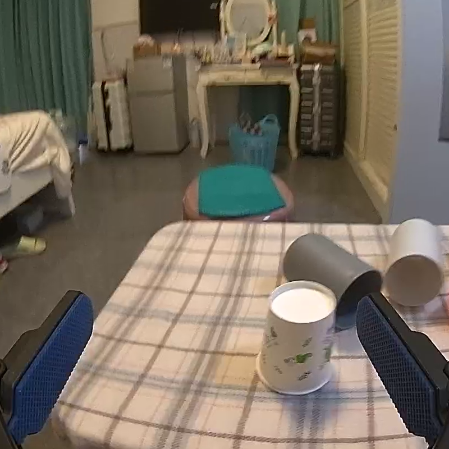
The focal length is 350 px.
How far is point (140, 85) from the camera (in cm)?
263.0
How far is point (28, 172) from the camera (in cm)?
141.0
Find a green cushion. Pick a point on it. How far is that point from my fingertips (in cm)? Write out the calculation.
Where the fingertips would meet: at (222, 289), depth ≈ 13.1 cm
Green cushion: at (231, 191), depth ≈ 80.8 cm
Forward = object depth − fingertip depth = 80.8 − 13.1 = 67.7 cm
Right of the fingertips ≈ 1.9 cm
Down from the fingertips ≈ -5.4 cm
Distance = √(forward² + right² + down²) = √(67.7² + 1.9² + (-5.4)²) = 67.9 cm
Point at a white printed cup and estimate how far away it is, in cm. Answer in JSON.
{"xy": [293, 363], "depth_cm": 25.2}
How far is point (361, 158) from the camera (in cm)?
214.6
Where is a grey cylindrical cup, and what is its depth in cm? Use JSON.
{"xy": [312, 257], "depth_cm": 35.5}
